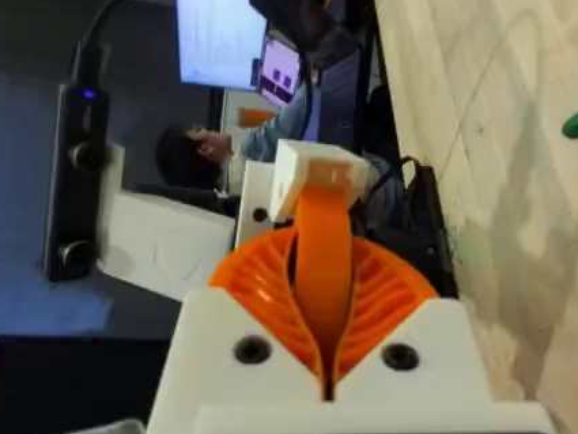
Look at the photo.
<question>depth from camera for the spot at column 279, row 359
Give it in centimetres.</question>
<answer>10.8 cm</answer>
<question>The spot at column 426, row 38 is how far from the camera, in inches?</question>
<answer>20.7 in</answer>
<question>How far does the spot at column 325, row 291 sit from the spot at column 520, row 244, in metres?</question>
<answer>0.251 m</answer>
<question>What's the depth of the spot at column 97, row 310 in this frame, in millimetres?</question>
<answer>2073 mm</answer>
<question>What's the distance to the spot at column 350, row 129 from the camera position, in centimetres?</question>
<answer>80.1 cm</answer>
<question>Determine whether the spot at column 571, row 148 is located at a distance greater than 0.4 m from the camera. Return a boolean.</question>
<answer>false</answer>
